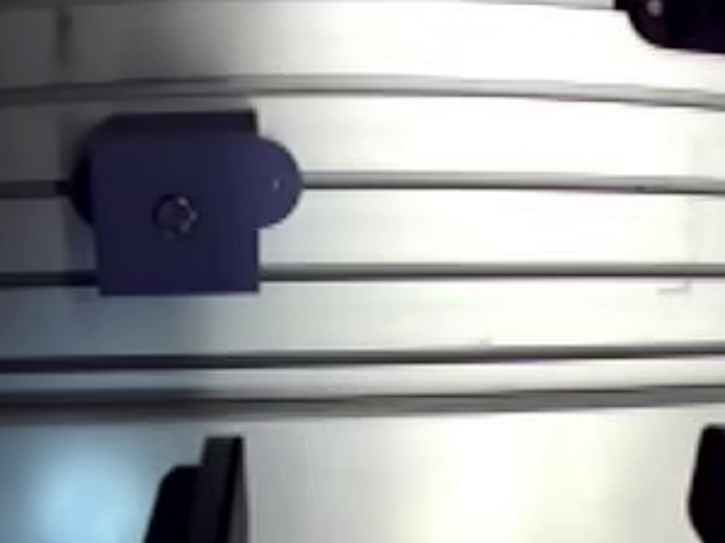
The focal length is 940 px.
Q: how far away is point <236, 282> from the camera in this shot
I need it in millimeters.
A: Its depth is about 421 mm.
Q: What's the distance to the slotted aluminium table at <549, 318> from the camera position? I need it in millimeters.
A: Maybe 522 mm.
Q: What is the distance between the camera and the blue block at <175, 204>? I need it in millimeters.
A: About 406 mm.
